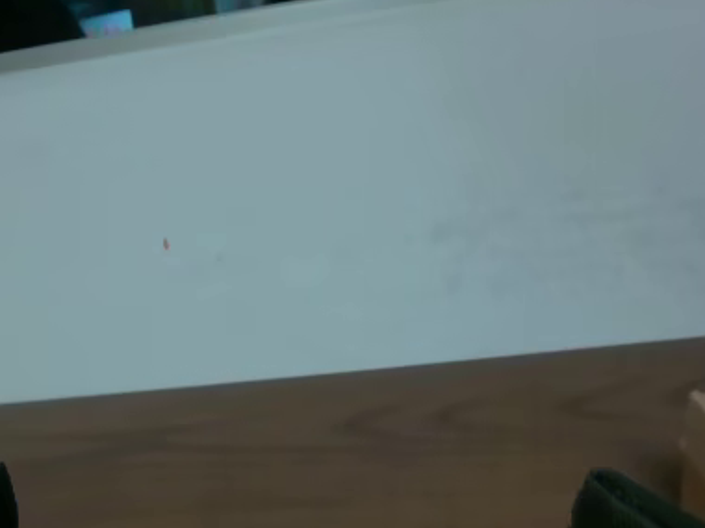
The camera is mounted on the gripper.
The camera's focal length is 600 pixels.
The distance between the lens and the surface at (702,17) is 56.2 cm.
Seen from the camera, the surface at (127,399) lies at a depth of 66.2 cm.
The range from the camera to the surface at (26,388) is 68.4 cm.
